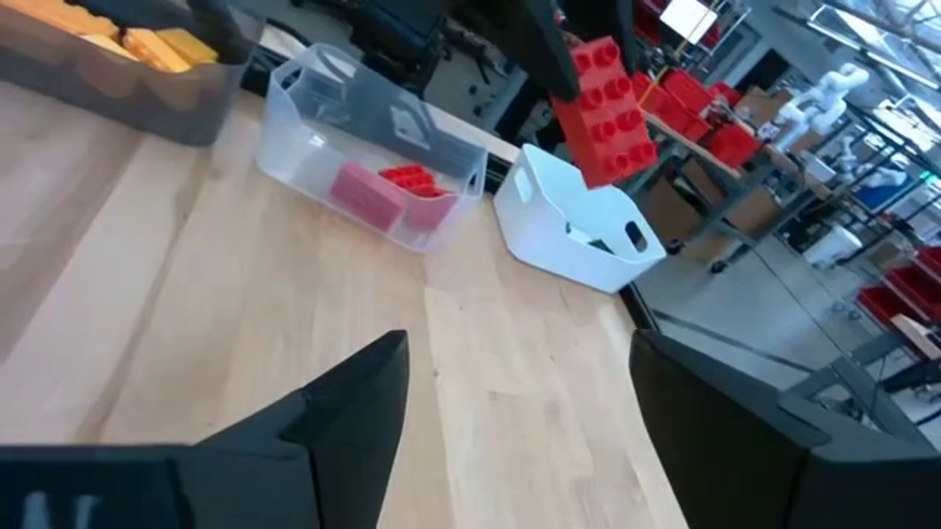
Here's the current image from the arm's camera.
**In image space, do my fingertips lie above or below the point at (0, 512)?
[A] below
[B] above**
[B]

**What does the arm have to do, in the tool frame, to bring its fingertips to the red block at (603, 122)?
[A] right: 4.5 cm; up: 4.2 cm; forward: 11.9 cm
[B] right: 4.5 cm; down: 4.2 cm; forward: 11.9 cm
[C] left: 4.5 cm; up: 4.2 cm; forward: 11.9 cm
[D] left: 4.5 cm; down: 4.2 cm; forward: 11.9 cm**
[A]

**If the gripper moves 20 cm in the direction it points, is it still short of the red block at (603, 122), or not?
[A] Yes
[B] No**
[B]

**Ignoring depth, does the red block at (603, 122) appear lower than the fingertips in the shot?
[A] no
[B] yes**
[A]

